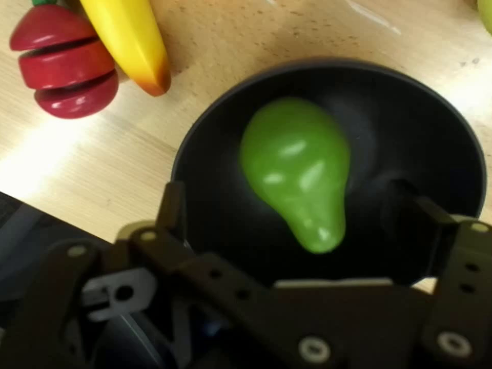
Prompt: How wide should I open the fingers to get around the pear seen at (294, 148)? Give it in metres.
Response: 0.06

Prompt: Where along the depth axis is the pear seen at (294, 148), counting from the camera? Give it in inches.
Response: 8

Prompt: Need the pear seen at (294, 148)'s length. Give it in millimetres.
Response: 82

